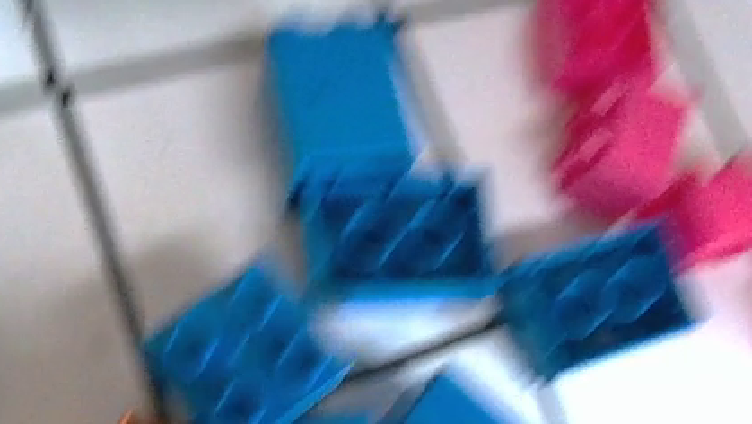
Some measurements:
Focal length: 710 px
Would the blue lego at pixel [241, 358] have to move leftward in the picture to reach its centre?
no

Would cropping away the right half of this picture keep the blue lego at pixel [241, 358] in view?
yes

